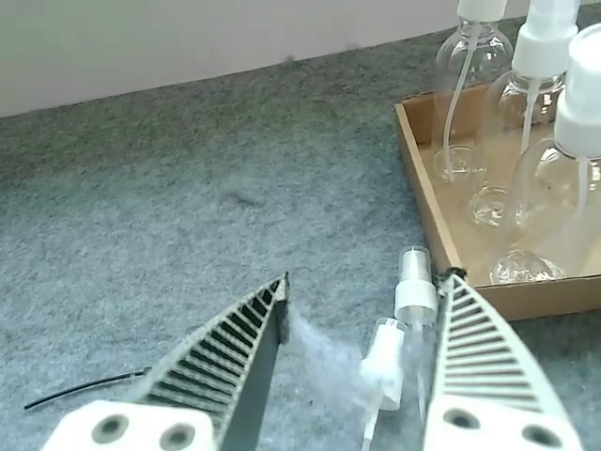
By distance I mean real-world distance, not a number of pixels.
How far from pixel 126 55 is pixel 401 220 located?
330mm

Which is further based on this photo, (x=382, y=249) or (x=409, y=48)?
(x=409, y=48)

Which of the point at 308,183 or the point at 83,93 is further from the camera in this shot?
the point at 83,93

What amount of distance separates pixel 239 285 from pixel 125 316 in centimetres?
7.7

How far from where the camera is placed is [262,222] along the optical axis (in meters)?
0.303

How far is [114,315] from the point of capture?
0.911 ft

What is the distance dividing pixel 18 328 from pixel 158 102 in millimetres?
247

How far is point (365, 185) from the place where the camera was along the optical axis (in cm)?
30.7

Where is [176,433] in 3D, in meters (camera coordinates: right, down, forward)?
(-0.021, 0.036, 0.073)

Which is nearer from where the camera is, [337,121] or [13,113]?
[337,121]

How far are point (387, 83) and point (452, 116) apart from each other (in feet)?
0.450

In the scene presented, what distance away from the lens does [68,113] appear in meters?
0.455

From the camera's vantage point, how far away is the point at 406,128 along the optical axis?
11.02 inches

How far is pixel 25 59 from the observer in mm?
430

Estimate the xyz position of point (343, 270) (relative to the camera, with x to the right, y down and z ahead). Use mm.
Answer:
(27, 28, 265)

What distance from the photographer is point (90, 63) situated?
43.4cm

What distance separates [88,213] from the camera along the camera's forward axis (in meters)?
0.346

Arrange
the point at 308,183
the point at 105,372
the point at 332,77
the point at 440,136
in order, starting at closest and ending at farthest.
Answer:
the point at 105,372 → the point at 440,136 → the point at 308,183 → the point at 332,77

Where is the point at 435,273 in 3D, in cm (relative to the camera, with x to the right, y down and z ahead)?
(7.8, 2.8, 24.4)

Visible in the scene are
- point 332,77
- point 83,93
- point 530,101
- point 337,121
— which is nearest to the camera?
point 530,101

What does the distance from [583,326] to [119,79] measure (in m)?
0.455

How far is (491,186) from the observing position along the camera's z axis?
0.917 feet

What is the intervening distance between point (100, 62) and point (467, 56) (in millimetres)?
364
